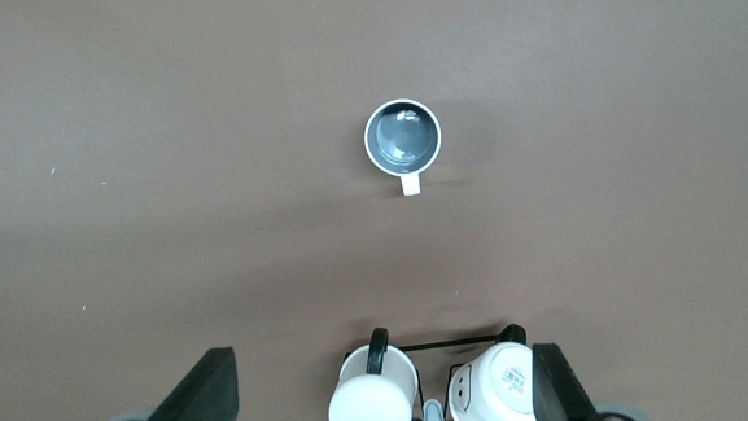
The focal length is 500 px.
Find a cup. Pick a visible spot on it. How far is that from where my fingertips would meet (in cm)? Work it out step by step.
Where the fingertips would meet: at (385, 354), depth ≈ 16.4 cm
Cup: at (402, 137), depth ≈ 61.3 cm
Forward = object depth - fingertip depth = 61.3 - 16.4 = 44.9 cm
Right of the fingertips ≈ -0.8 cm
Down from the fingertips ≈ -10.1 cm
Straight-line distance = √(forward² + right² + down²) = √(44.9² + (-0.8)² + (-10.1)²) = 46.0 cm
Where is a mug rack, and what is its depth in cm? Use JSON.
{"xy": [514, 332], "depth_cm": 60.8}
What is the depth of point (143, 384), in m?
0.676
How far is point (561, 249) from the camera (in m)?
0.646
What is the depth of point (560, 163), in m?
0.633
